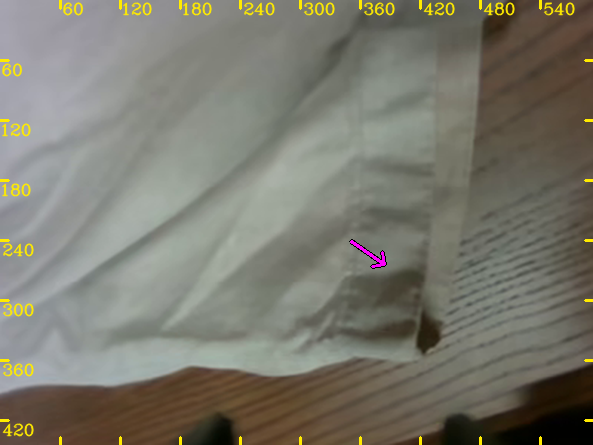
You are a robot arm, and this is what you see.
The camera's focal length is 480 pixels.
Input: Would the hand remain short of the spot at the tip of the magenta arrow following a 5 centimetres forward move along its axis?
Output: Yes
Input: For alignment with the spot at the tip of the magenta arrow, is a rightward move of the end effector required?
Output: Yes
